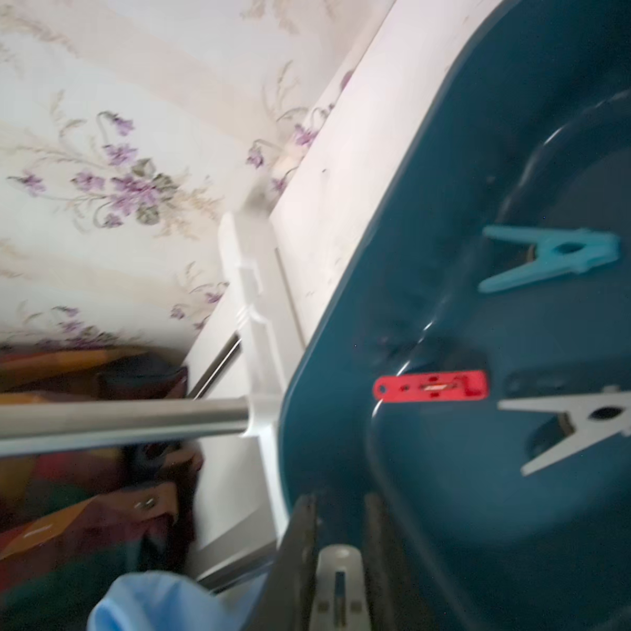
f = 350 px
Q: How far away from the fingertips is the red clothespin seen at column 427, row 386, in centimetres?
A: The gap is 9.8 centimetres.
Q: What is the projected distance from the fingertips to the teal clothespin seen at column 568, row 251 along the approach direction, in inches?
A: Close to 3.3 inches.
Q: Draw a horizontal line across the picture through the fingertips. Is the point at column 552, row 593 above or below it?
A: In the picture, the point at column 552, row 593 is below the fingertips.
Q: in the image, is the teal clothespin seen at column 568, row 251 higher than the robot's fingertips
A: Yes.
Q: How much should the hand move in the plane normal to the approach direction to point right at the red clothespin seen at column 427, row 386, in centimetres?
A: The sideways and vertical offset from the gripper's axis to the red clothespin seen at column 427, row 386 is 4.4 centimetres to the right and 2.4 centimetres down.
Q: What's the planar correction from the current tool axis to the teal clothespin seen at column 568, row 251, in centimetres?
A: It's 9.6 centimetres to the right and 4.3 centimetres up in the gripper's frame.
